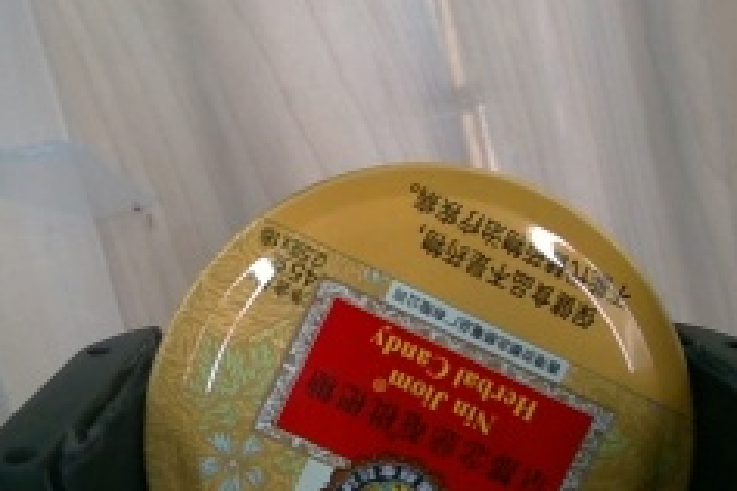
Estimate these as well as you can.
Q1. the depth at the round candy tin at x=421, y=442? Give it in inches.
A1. approximately 3.2 in

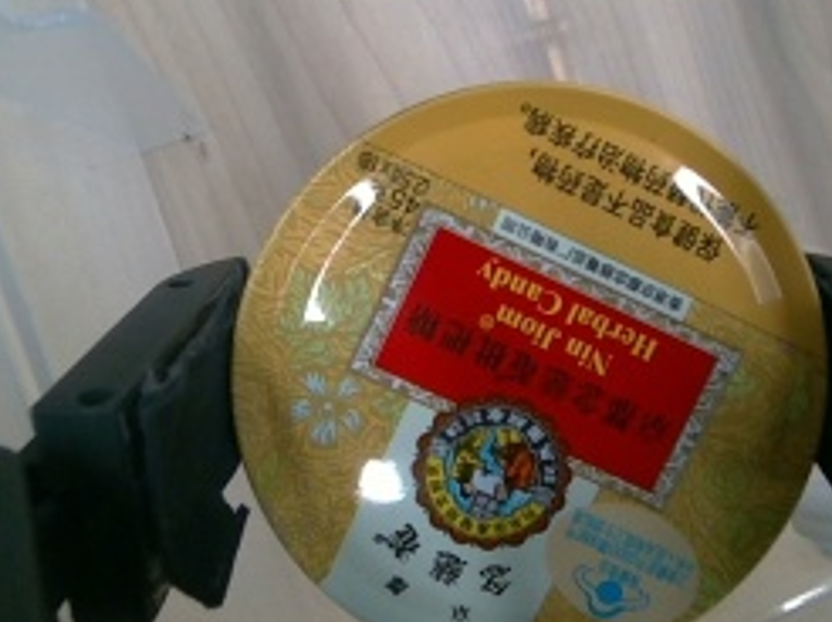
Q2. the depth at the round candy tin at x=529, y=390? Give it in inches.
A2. approximately 3.2 in

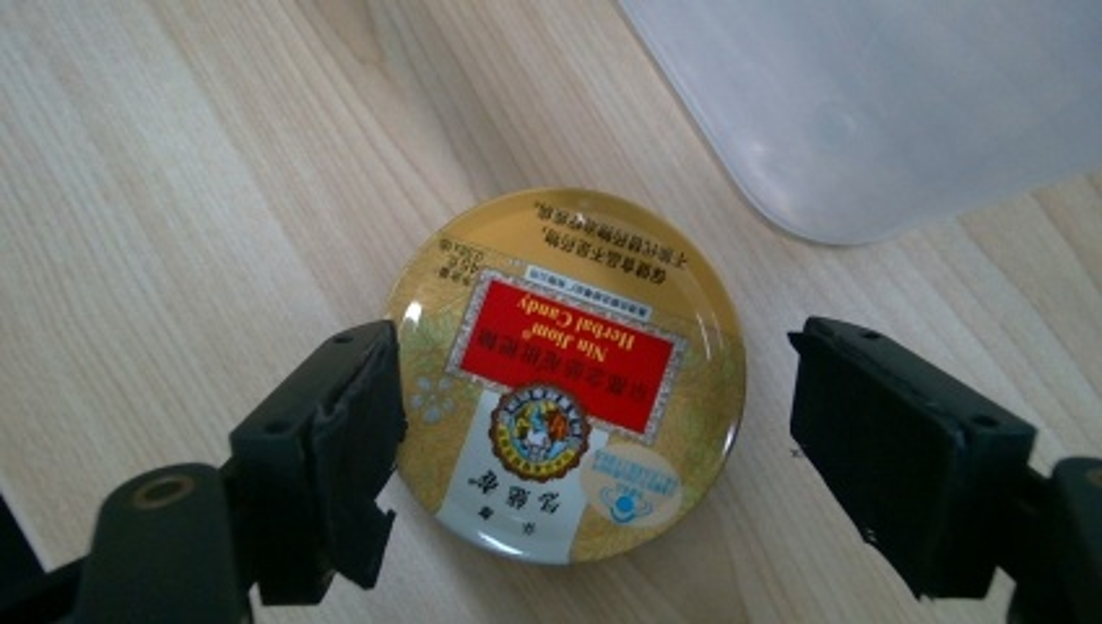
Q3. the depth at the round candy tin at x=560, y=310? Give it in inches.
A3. approximately 4.1 in

